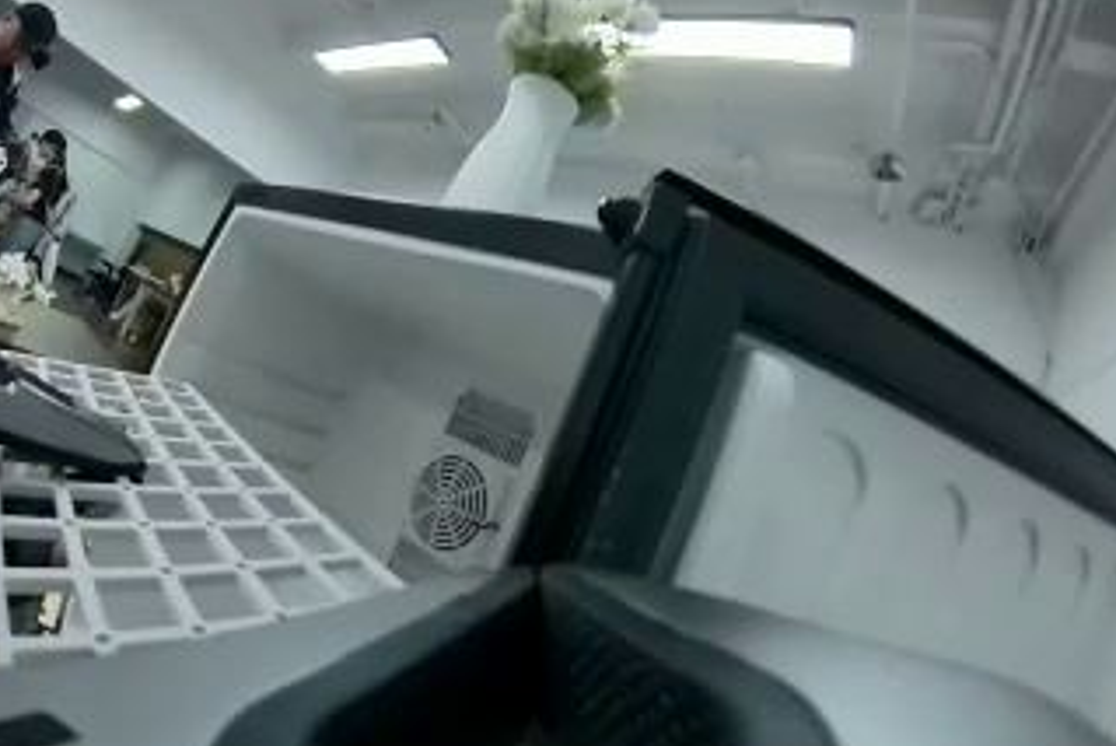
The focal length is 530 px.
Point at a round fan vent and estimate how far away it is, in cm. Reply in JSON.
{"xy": [453, 495], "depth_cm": 43.3}
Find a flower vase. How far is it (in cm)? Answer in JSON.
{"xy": [509, 173], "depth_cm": 50.1}
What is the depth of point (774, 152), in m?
2.923
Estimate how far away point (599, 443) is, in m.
0.141
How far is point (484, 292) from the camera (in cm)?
28.2
